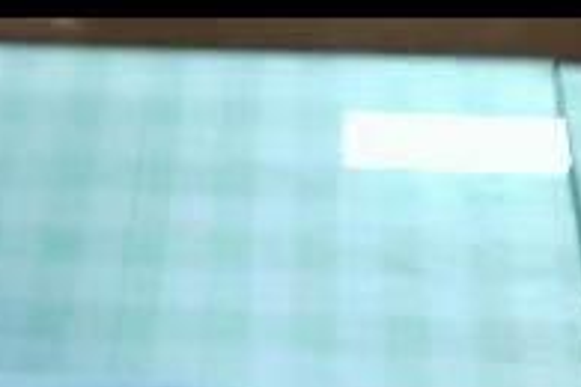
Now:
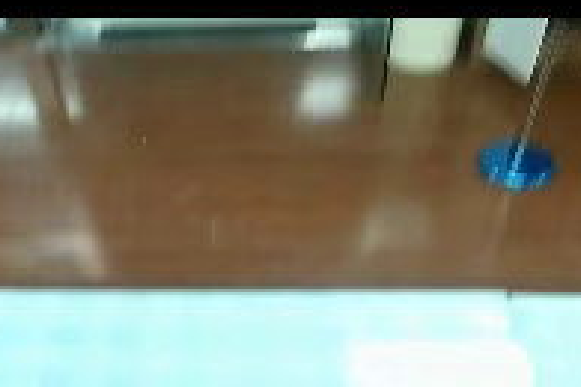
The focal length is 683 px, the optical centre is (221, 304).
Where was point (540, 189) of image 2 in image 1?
out of view
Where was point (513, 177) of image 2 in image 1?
out of view
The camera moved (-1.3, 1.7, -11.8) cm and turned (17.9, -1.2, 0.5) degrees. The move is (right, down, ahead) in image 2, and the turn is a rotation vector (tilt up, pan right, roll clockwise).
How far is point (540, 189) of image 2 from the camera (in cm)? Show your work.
Same point in image 1: out of view, so can't triangulate
Depth by eye ≈ 80.4 cm
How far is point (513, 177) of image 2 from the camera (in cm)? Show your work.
Same point in image 1: out of view, so can't triangulate
Depth by eye ≈ 80.9 cm
